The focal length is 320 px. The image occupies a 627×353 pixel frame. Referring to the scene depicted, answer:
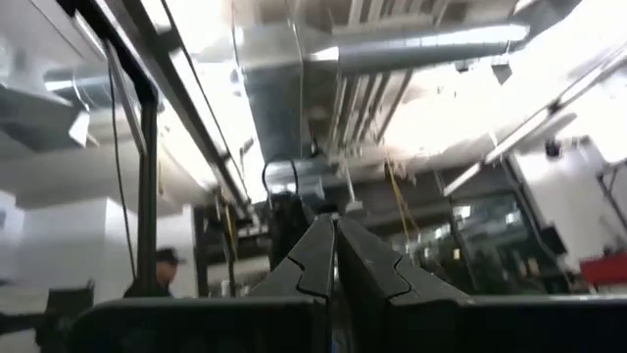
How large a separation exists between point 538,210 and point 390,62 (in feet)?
11.905

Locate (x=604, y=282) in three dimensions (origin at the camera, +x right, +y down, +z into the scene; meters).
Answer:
(2.703, 0.999, 2.929)

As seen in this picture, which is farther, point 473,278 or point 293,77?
point 473,278

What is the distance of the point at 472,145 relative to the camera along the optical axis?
4.614 m

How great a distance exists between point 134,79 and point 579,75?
3570 mm

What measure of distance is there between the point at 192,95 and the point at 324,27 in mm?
1136

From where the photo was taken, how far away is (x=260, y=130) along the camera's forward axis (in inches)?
115.66

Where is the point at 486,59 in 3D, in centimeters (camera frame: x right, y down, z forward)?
(138.0, -90.9, 251.2)

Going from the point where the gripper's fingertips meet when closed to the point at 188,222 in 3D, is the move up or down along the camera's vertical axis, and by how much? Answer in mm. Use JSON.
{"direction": "down", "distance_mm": 582}

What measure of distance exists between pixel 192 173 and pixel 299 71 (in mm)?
2219

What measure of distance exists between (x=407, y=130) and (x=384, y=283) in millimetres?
4260

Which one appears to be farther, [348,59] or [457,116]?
[457,116]

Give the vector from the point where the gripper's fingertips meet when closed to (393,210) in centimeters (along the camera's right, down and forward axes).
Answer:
(129.9, 55.5, 503.9)

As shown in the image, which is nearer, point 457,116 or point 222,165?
point 222,165

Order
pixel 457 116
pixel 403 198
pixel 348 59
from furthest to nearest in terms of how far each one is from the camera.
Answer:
pixel 403 198 > pixel 457 116 > pixel 348 59

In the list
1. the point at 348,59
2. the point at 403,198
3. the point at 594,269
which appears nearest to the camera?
the point at 348,59

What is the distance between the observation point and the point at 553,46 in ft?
8.331

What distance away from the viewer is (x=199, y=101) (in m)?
1.967

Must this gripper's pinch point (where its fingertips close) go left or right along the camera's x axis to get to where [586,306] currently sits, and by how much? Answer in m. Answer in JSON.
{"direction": "right", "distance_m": 0.020}

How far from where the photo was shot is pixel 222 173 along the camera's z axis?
2.893m

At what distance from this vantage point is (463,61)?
8.199ft

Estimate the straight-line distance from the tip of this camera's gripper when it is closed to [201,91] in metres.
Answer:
2.009

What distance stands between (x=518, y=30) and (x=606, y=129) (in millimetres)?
2695

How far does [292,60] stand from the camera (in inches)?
87.38

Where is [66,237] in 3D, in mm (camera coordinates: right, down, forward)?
(-2726, 702, 3522)

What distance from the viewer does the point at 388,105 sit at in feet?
11.987

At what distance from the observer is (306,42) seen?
2.279 metres
